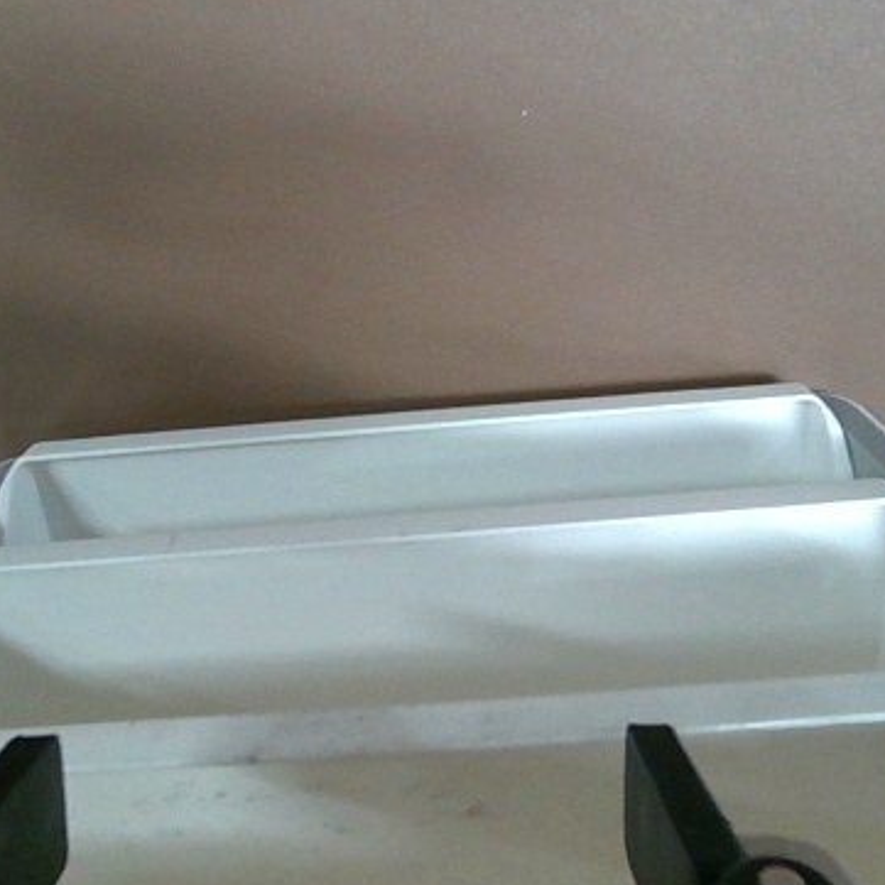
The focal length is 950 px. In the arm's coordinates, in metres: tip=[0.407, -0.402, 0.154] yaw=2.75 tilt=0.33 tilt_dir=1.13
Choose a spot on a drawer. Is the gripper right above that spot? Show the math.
Drawer: at (427, 614)
Where the gripper would land: (353, 715)
Error right in the picture ≈ 0.014 m
Error up in the picture ≈ -0.028 m (measured parallel to the ground, though from here the point appears above the landing spot)
Picture right, in the arm's axes = (cos(yaw), sin(yaw)) = (cos(2.75), sin(2.75)) = (-0.924, 0.382)
Picture up, in the arm's axes = (-sin(yaw), cos(yaw)) = (-0.382, -0.924)
Move = error right × picture right + error up × picture up = 0.014 × (-0.924, 0.382) + (-0.028) × (-0.382, -0.924) = (-0.002, 0.031) m
Target = tip + move = (0.407, -0.402) + (-0.002, 0.031) = (0.405, -0.371) m
Length of the move = √((-0.002)² + 0.031²) = 0.031 m
Lined up (within 0.02 m)? 0.031 ≥ 0.02, so no
